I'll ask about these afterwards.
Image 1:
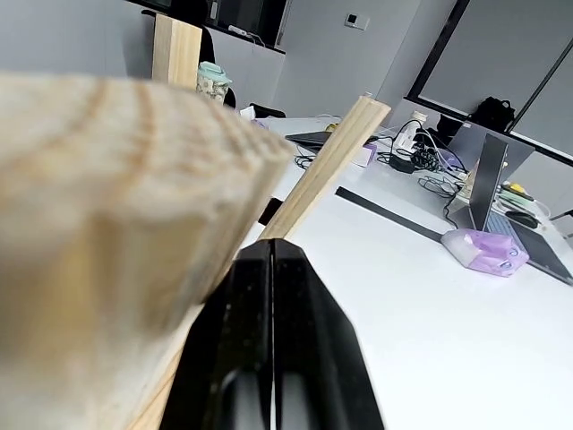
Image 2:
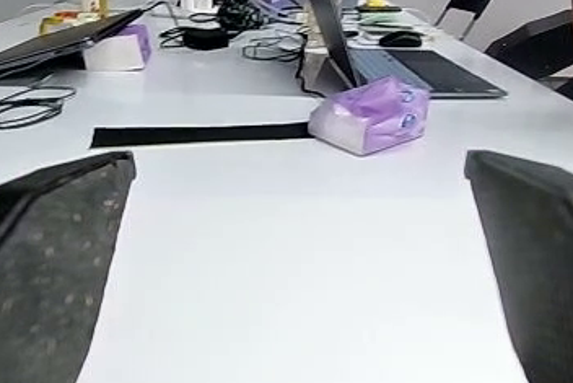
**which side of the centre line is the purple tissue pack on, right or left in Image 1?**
Right.

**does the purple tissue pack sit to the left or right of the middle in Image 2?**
Right.

